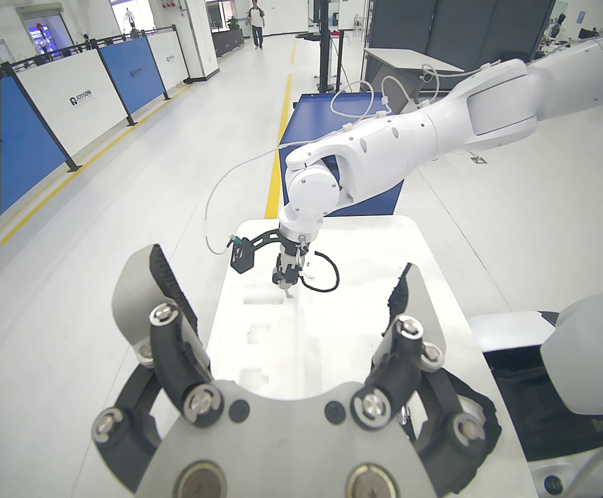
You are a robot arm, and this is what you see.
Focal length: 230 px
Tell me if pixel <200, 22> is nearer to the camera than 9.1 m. yes
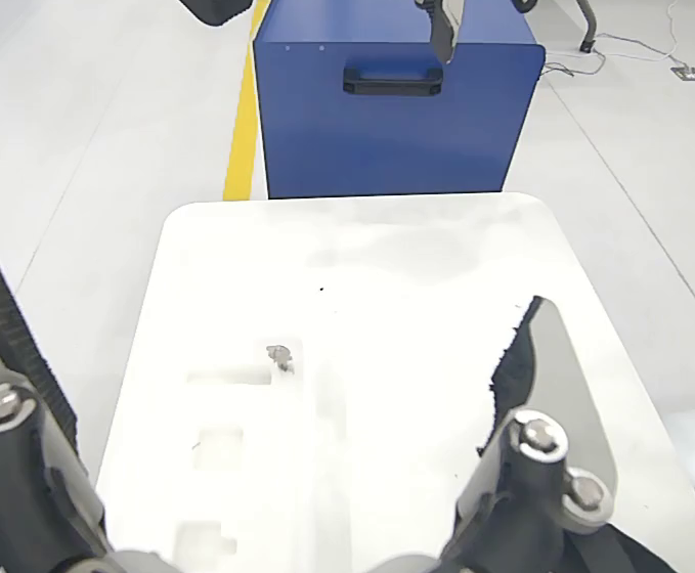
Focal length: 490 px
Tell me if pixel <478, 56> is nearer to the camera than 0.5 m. no
